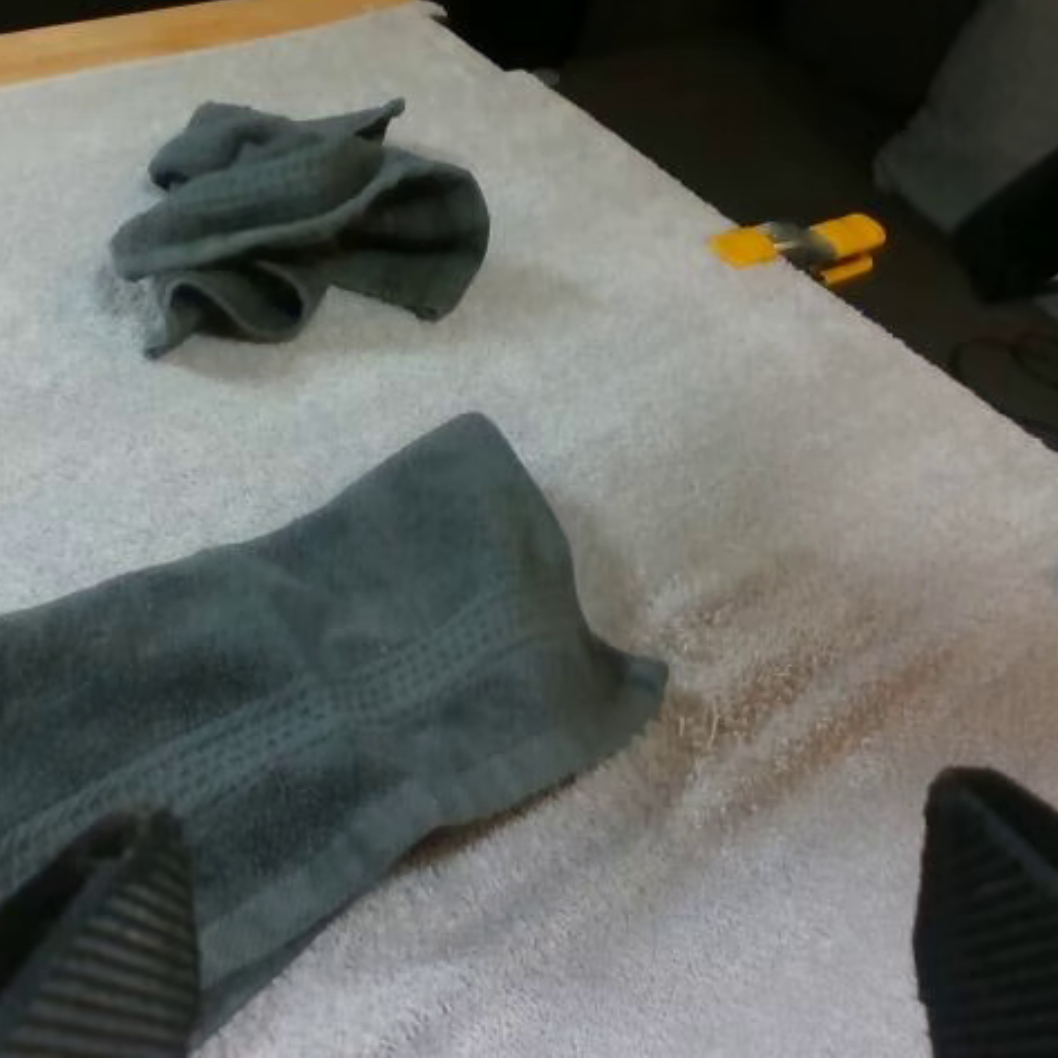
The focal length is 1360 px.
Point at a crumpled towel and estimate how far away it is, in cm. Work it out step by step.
Location: (303, 220)
Edge pixels: (111, 237), (481, 196)
Apparent size = sqrt((481 - 111)**2 + (237 - 196)**2) = 372 px
Physical size ~ 17.1 cm
Depth = focal length * physical size / apparent size = 1360 * 17.1 / 372 = 62.5 cm
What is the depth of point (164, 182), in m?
0.648
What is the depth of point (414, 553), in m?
0.515
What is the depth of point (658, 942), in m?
0.437
